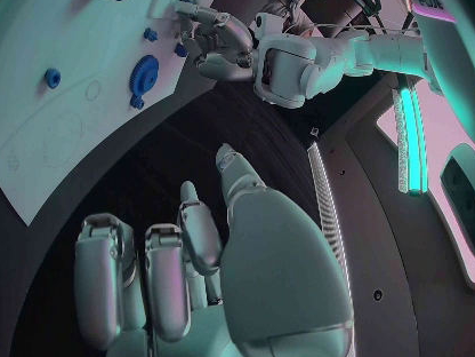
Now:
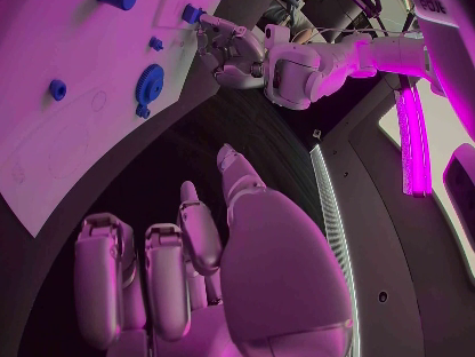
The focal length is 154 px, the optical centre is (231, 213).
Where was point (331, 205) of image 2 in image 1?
[328, 203]
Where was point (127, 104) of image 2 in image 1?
[121, 95]
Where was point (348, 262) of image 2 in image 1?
[344, 260]
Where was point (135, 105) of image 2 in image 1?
[129, 96]
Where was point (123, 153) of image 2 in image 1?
[118, 145]
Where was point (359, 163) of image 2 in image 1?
[356, 161]
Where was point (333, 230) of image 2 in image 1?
[330, 230]
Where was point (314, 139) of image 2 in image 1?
[312, 136]
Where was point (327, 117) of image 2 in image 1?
[325, 115]
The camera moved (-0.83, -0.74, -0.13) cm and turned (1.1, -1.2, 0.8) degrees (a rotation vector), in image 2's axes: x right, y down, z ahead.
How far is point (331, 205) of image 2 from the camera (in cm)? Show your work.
Match in image 1: (328, 203)
Lens distortion: too large to triangulate
Depth by eye ~ 171.9 cm
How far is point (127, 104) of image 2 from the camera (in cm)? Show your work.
Match in image 1: (121, 95)
Lens distortion: too large to triangulate
Depth by eye ~ 19.3 cm
